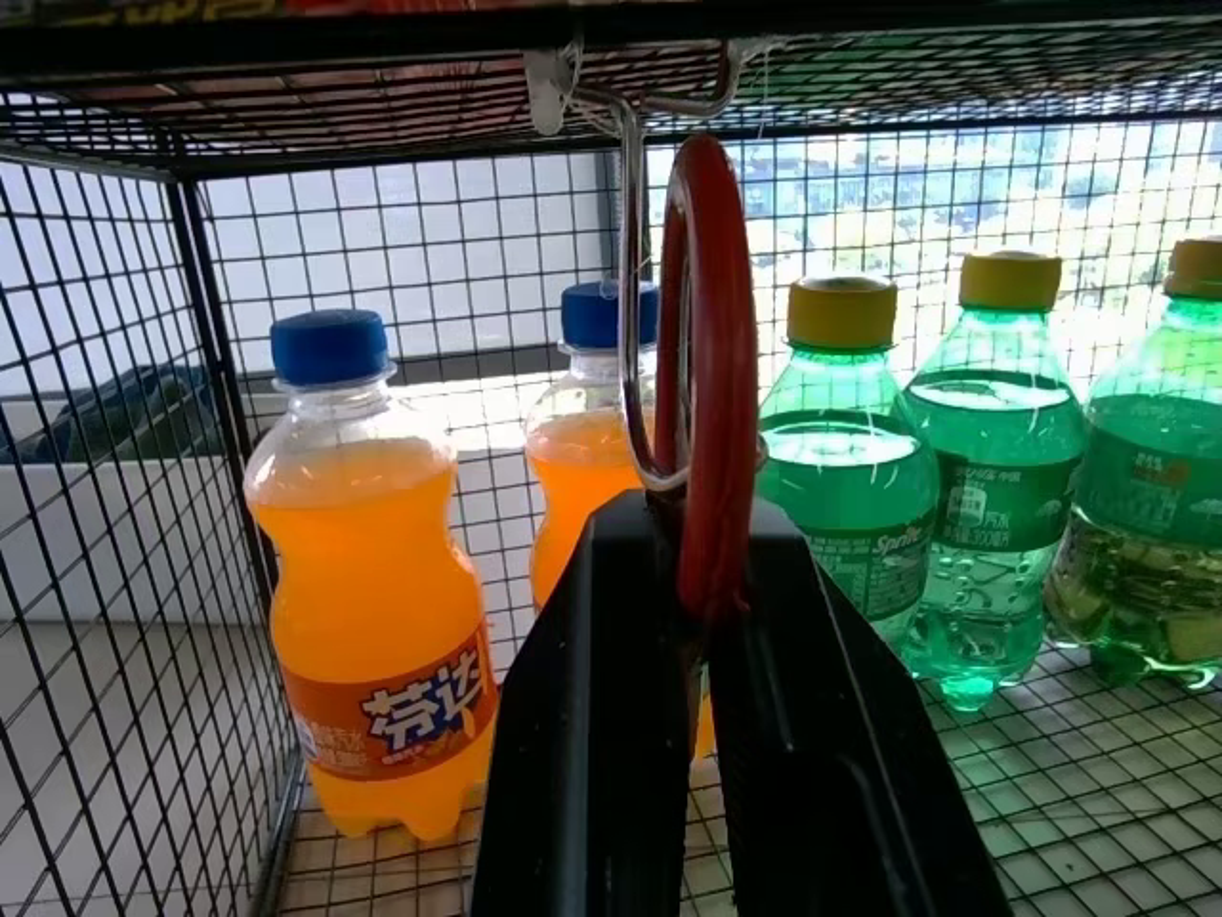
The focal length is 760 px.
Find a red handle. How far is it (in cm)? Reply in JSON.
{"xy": [707, 258], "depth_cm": 6.0}
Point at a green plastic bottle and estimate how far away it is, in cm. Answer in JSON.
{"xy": [990, 400], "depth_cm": 25.0}
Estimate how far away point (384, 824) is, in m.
0.24
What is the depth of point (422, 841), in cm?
23.5
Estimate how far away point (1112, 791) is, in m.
0.25
